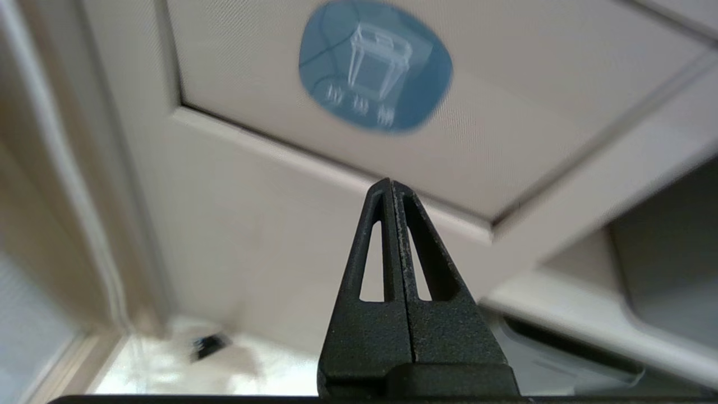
From the look of it, the spot at pixel column 297, row 232 is 369 millimetres from the camera.
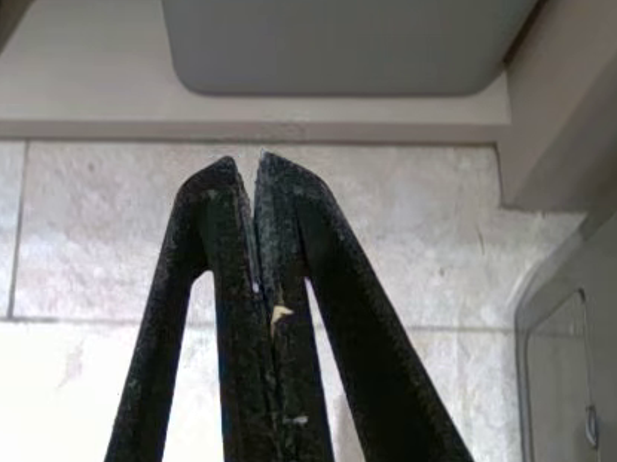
From the look of it, the spot at pixel column 15, row 407 is 643 millimetres from the camera.
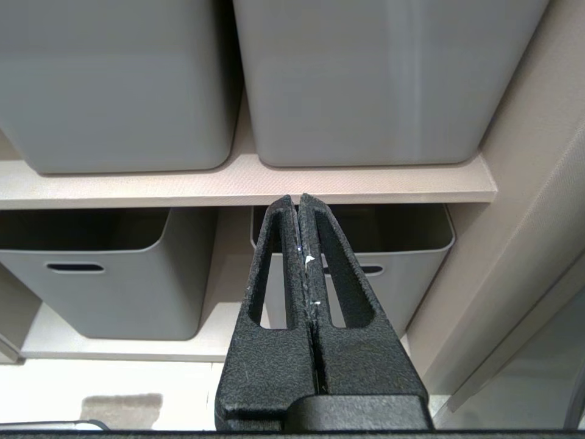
From the look of it, the spot at pixel column 568, row 251 is 363 millimetres from the camera.
